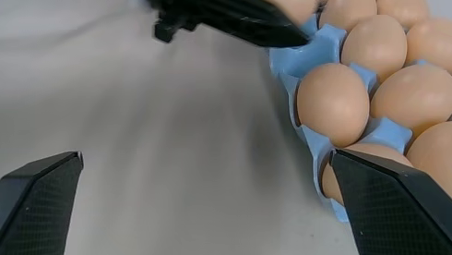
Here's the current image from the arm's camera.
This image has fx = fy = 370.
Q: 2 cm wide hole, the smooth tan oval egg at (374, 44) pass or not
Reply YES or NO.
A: NO
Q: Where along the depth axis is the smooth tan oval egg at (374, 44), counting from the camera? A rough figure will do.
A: 24 cm
